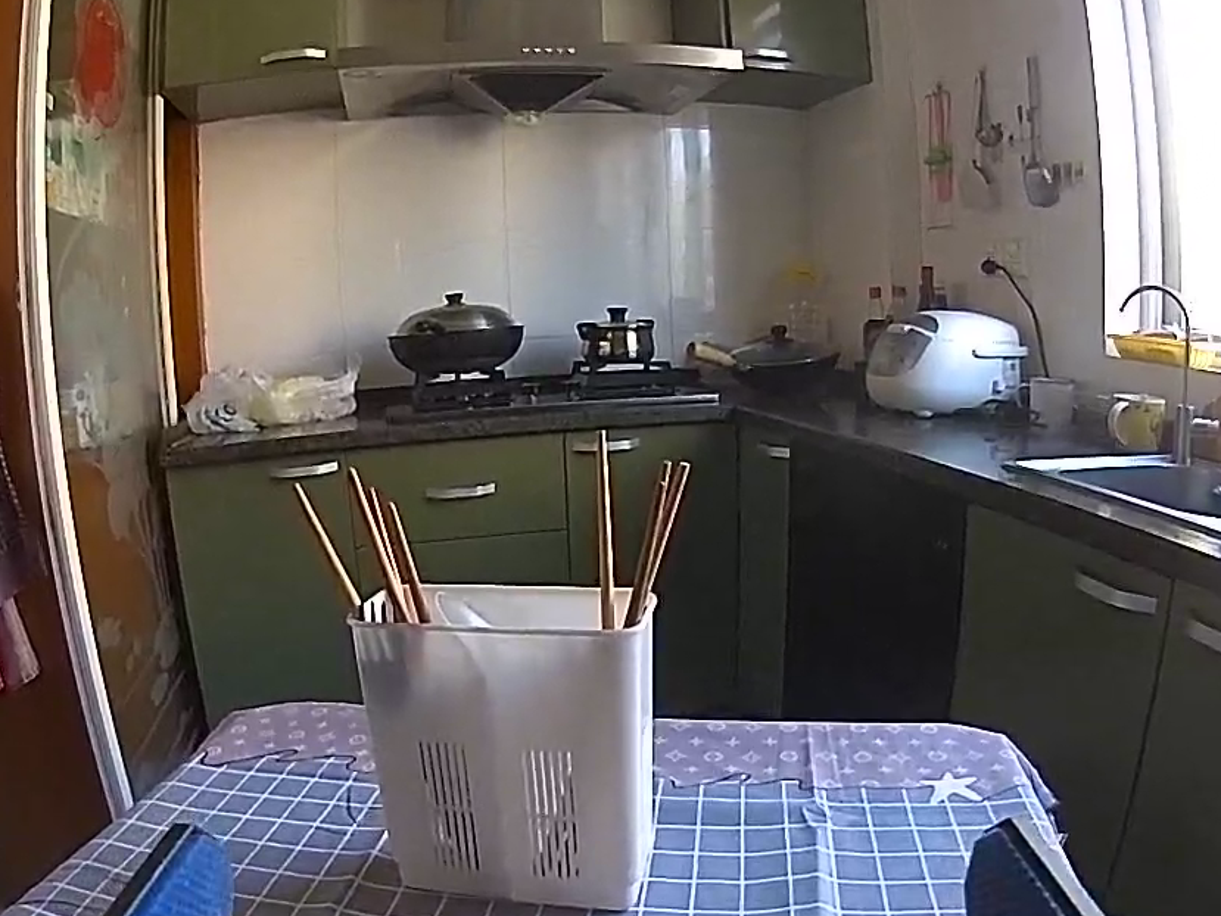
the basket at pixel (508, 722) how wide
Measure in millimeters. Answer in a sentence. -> My estimate is 143 millimetres.
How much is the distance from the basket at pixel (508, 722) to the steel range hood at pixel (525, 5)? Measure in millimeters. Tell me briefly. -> Roughly 2092 millimetres.
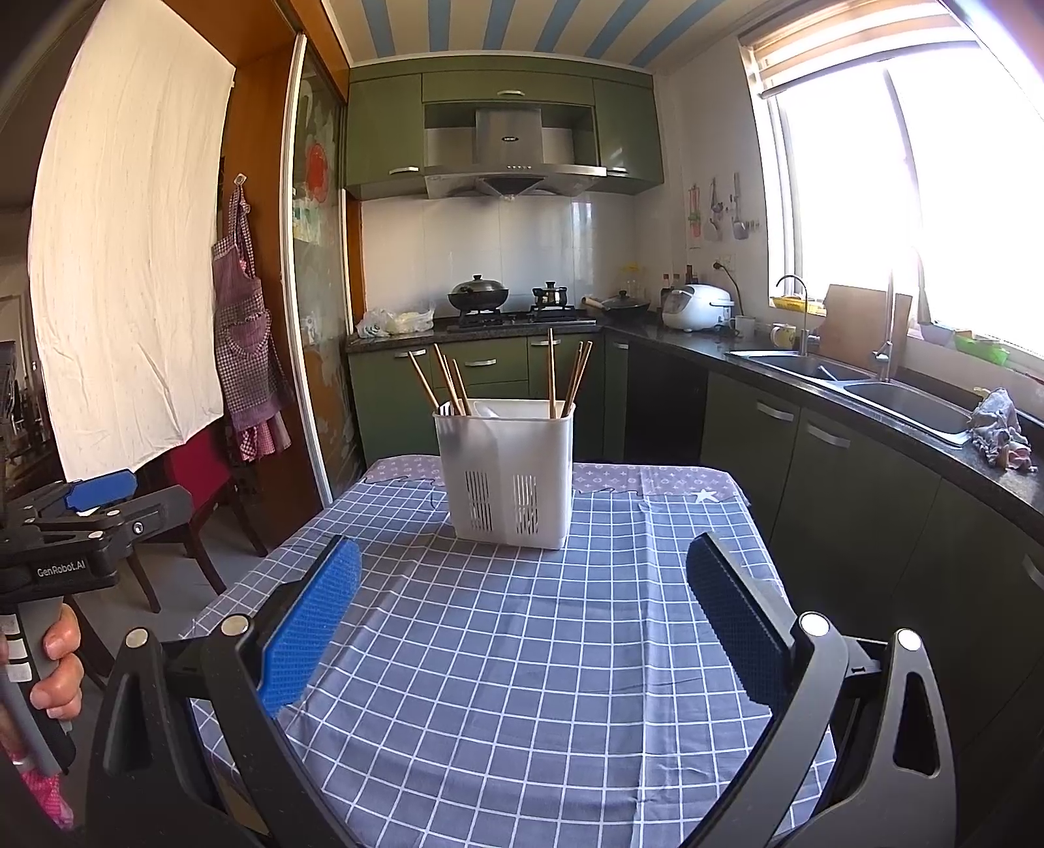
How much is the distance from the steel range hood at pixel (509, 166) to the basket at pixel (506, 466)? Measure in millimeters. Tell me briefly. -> Roughly 1878 millimetres.
